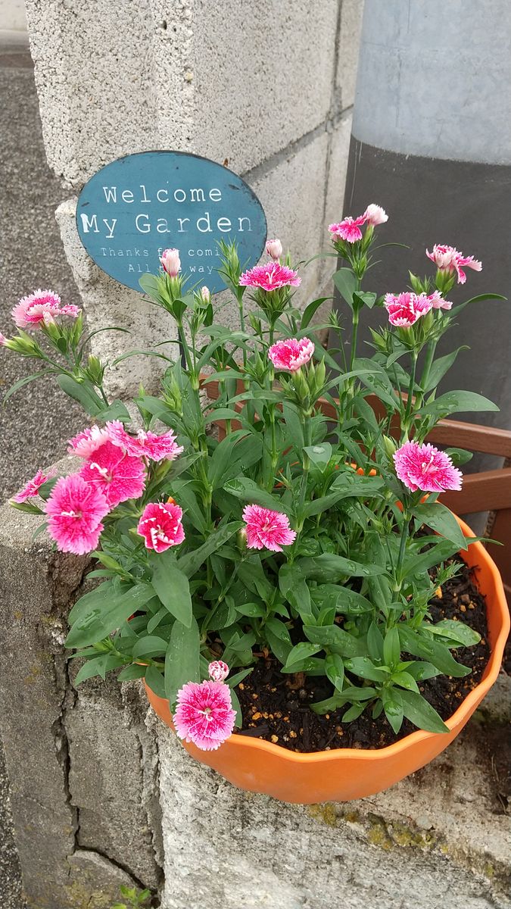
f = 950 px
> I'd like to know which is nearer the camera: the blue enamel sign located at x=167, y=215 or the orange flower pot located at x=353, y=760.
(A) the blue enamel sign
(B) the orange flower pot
B
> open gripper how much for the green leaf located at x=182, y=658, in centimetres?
2.1 centimetres.
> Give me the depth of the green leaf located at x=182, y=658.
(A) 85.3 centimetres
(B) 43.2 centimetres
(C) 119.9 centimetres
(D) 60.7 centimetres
D
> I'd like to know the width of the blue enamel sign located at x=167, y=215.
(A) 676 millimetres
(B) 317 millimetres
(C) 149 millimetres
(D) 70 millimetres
C
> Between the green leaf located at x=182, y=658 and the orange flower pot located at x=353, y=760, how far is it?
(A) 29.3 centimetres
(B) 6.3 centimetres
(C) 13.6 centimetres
C
